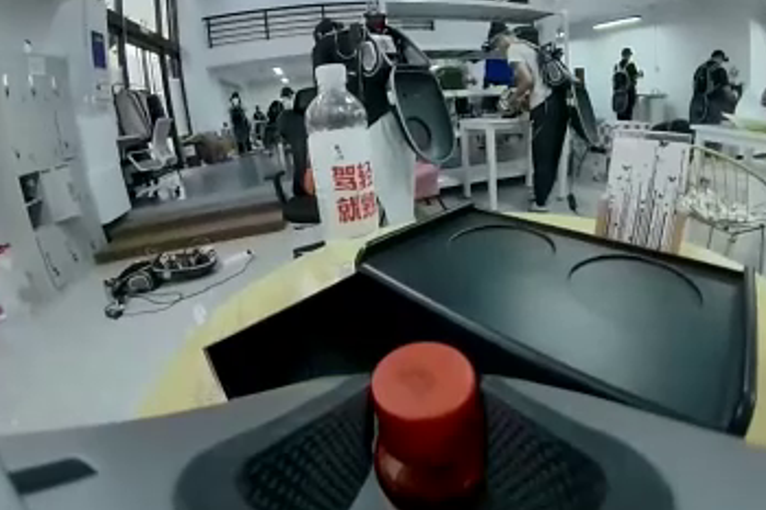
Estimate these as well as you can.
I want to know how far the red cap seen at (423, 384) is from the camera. Approx. 0.09 m.
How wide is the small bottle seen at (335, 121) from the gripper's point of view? Approx. 0.06 m.
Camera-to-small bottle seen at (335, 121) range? Approx. 0.31 m.
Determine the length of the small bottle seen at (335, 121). Approx. 0.17 m.
